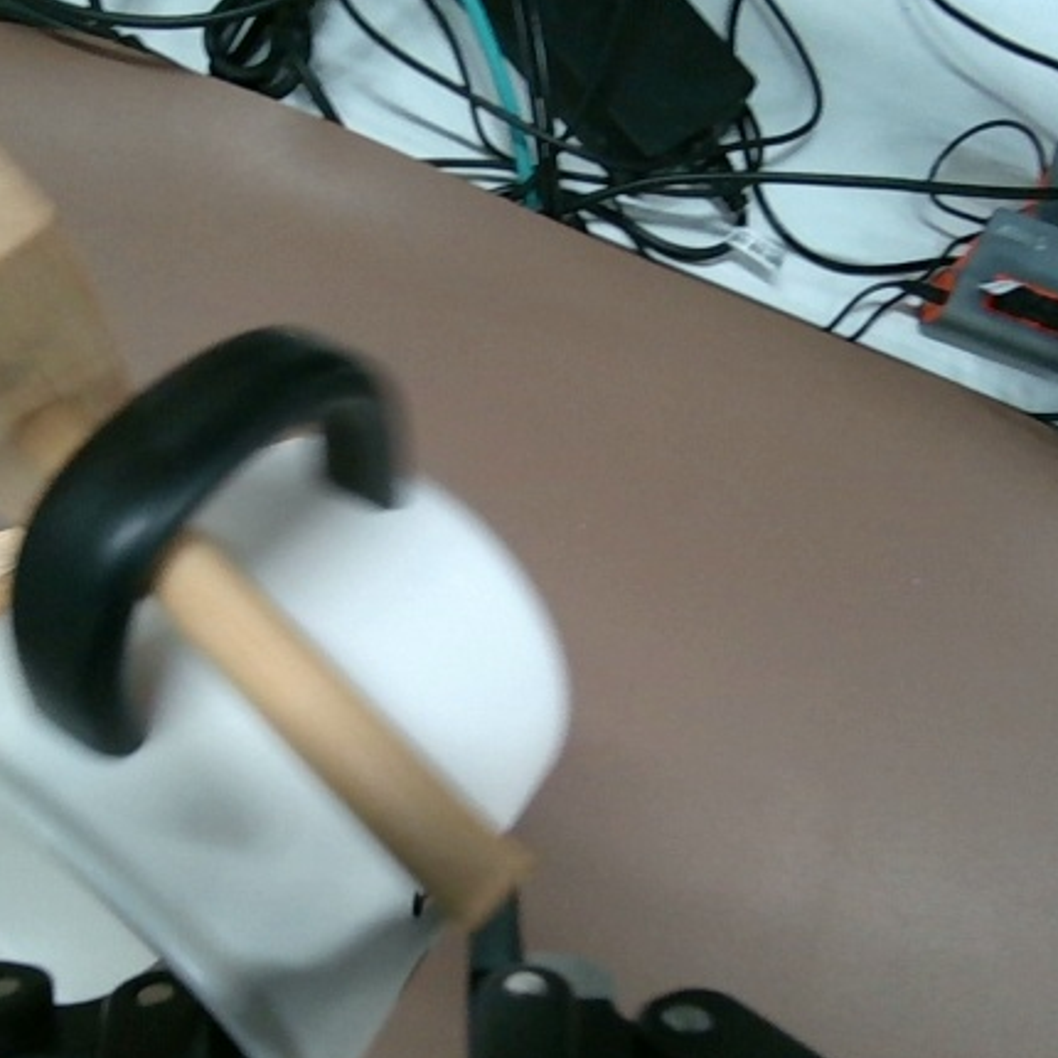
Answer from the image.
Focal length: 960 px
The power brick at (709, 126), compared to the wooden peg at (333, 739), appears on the right side in the image.
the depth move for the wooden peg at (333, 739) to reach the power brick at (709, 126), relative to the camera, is farther
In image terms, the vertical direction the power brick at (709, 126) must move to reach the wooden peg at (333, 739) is down.
